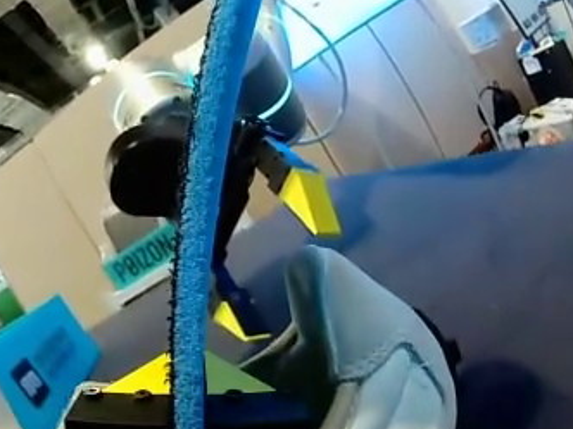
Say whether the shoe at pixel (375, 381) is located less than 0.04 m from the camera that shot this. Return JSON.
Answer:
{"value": false}
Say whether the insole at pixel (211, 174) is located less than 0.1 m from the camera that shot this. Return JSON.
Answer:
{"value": true}
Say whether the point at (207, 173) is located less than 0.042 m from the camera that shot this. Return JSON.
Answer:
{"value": false}
